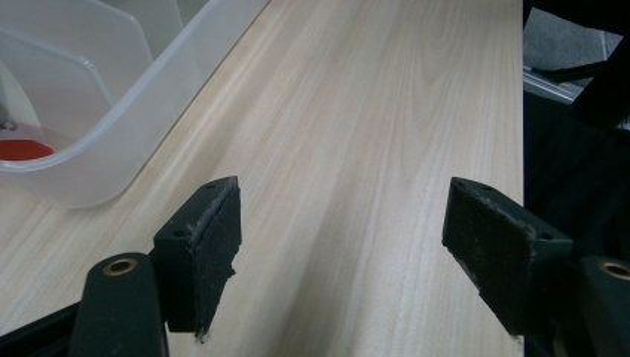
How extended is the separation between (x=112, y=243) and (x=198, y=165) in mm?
51

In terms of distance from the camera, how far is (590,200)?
0.899 feet

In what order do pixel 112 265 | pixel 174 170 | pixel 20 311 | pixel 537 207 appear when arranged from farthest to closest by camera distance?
1. pixel 537 207
2. pixel 174 170
3. pixel 20 311
4. pixel 112 265

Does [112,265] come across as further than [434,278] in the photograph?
No

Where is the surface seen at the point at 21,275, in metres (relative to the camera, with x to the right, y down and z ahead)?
(-0.117, 0.039, 0.128)

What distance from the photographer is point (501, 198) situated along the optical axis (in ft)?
0.275

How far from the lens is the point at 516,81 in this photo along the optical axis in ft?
0.771

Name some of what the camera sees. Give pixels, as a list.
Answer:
- clear box [112, 127]

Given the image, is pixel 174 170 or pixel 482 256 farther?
pixel 174 170

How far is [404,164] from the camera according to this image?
7.22 inches

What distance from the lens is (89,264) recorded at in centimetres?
13.4

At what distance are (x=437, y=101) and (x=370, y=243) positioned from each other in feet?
0.364

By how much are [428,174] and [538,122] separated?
22.1 centimetres

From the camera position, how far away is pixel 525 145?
0.312 meters

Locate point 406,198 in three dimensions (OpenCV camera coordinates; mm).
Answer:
(49, 11, 173)

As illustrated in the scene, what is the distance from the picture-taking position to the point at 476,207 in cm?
8.6

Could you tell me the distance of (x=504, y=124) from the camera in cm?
21.2

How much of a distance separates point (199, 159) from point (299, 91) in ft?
0.239
